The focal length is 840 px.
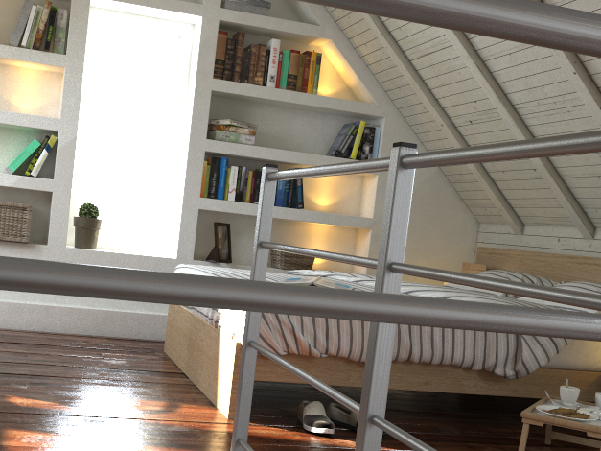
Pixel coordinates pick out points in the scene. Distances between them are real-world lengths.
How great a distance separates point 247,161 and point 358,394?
1.80m

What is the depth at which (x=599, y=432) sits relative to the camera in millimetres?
2568

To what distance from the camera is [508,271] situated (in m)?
4.32

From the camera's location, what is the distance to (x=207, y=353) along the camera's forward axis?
3249 mm

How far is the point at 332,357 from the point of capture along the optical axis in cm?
299

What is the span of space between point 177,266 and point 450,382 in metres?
1.60

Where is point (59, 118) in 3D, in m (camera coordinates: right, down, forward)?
(-1.27, -0.56, 4.41)

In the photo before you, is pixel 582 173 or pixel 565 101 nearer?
pixel 565 101

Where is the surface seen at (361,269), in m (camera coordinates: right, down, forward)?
(0.36, 0.26, 5.05)

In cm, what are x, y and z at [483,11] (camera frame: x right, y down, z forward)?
(10, -12, 48)

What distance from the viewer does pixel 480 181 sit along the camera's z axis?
470 centimetres

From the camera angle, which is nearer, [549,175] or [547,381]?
[547,381]

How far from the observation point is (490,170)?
4620 millimetres

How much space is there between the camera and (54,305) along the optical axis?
14.3 feet

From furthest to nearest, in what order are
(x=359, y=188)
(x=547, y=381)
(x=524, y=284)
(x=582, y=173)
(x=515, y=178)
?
(x=359, y=188)
(x=515, y=178)
(x=582, y=173)
(x=547, y=381)
(x=524, y=284)

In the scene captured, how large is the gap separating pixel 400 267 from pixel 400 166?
0.16m

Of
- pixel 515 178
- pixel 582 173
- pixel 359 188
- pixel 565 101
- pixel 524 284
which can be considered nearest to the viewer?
pixel 524 284

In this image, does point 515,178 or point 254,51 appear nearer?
point 515,178

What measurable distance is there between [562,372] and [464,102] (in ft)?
5.23

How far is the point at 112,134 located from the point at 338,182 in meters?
1.37

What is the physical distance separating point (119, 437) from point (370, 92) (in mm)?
3015

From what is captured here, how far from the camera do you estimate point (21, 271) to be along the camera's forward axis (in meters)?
0.40

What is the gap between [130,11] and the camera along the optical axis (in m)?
4.69
